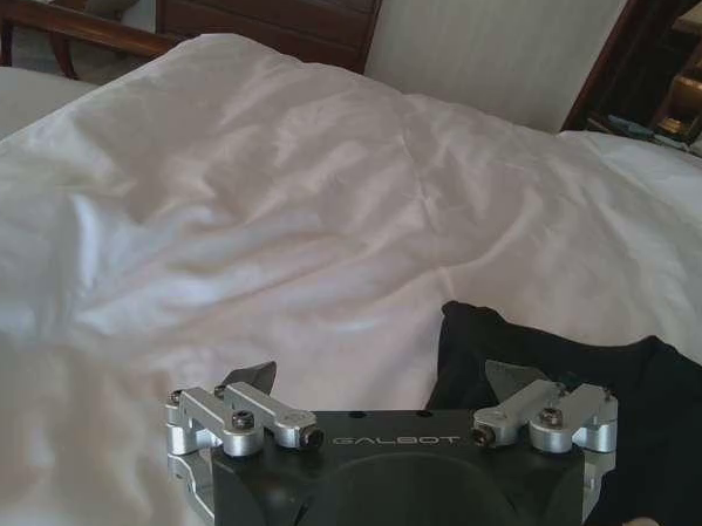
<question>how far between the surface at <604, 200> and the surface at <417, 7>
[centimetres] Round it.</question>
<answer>244</answer>
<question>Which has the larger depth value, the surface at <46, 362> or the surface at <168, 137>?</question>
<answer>surface at <168, 137></answer>
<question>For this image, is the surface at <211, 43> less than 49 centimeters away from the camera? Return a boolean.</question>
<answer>false</answer>
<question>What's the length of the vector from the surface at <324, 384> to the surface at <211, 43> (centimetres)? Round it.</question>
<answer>93</answer>
